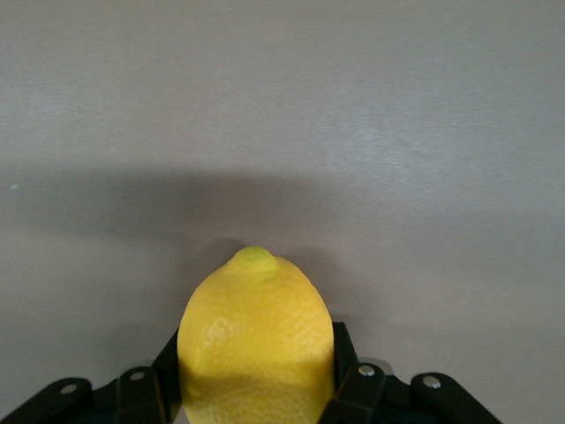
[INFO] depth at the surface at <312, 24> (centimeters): 15.0
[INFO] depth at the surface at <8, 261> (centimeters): 16.3
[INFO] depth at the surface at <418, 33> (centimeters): 15.0
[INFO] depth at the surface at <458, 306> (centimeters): 16.4
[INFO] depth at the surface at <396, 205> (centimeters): 15.9
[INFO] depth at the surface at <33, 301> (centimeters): 16.5
